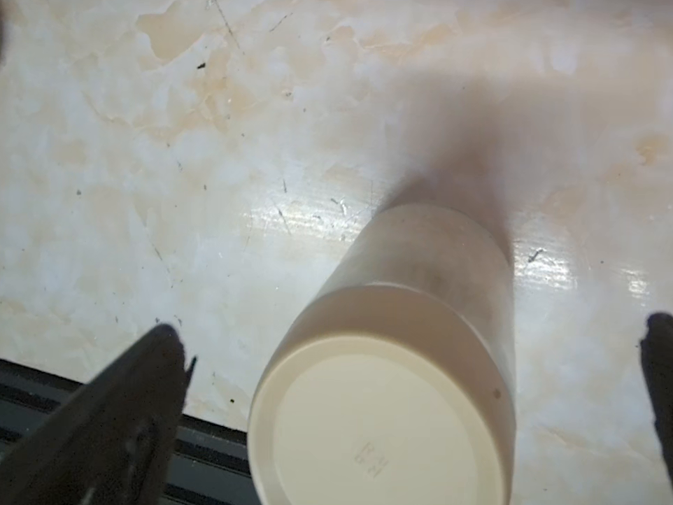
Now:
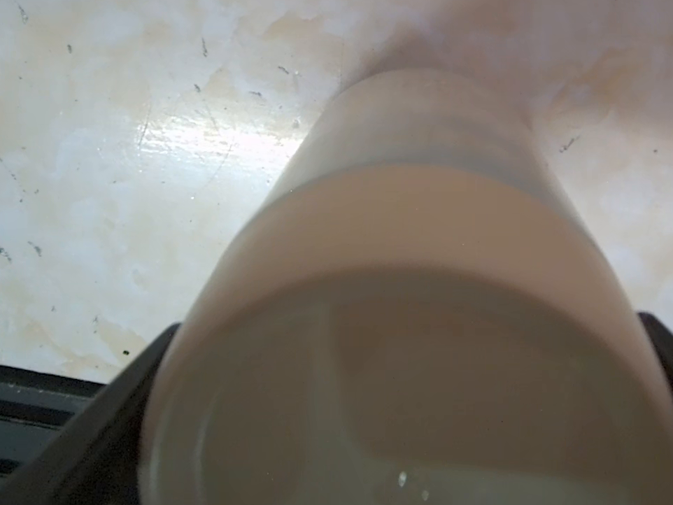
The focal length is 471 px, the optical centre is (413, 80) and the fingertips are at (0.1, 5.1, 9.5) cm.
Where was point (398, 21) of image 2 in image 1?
[407, 168]
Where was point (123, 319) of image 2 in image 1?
[231, 376]
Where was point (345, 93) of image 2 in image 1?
[373, 218]
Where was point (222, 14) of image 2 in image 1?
[296, 165]
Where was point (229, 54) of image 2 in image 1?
[300, 191]
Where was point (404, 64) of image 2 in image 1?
[411, 199]
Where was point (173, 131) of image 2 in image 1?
[265, 242]
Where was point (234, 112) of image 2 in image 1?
[303, 230]
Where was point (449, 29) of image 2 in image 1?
[441, 174]
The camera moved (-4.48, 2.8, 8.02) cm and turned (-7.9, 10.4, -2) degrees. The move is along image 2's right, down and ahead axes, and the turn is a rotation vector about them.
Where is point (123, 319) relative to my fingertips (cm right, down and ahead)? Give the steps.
Same point in image 1: (231, 376)
Lens distortion: small, but non-square pixels can throw off triangulation
Depth by eye ≈ 19.7 cm
Right of the camera ≈ -12.1 cm
Down from the camera ≈ 9.4 cm
Offset = (right, down, depth) − fingertips = (-12.1, 9.4, 19.7) − (0.1, 5.1, 9.5) = (-12.2, 4.3, 10.2) cm
If I closed now, would that point be between the fingertips? no
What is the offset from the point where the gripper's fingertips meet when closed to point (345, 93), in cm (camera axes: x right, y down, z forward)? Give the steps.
Same point in image 1: (373, 218)
Lens distortion: small
Corrected for the turn = (373, 218) rotated by (7.9, -10.4, 2) degrees = (283, 150)
Parallax in x = 283 − 345 = -62 px
Pixels from centre = 283 − 413 = -130 px
Depth = (focal length × move right − pixels from centre × move ahead) ÷ parallax = (471 × (-4.48) − (-130) × 8.02) ÷ (-62) = (-2110.08 − (-1042.6)) ÷ (-62) = -1067.48 ÷ (-62) = 17.2 cm
Right of the camera = (x − centre x) × depth ÷ focal length = (345 − 413) × 17.2 ÷ 471 = -2.5 cm
Down from the camera = (y − centre y) × depth ÷ focal length = (93 − 80) × 17.2 ÷ 471 = 0.5 cm
Offset = (right, down, depth) − fingertips = (-2.5, 0.5, 17.2) − (0.1, 5.1, 9.5) = (-2.6, -4.6, 7.7) cm
If I closed now, would that point be between the fingertips? no
